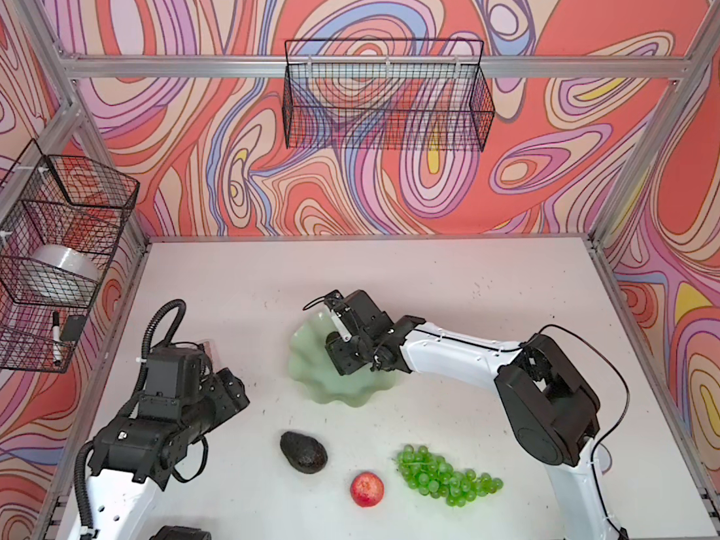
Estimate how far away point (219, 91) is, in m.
0.98
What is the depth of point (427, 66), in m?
0.90
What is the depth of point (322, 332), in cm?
100.3
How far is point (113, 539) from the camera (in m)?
0.45
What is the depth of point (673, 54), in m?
0.93
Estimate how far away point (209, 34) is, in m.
0.90
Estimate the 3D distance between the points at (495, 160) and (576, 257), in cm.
34.0
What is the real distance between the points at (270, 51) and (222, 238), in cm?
50.5
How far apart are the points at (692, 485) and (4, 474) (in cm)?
117.1
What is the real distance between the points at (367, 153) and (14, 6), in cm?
69.3
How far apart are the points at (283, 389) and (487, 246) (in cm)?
65.8
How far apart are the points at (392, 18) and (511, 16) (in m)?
0.22
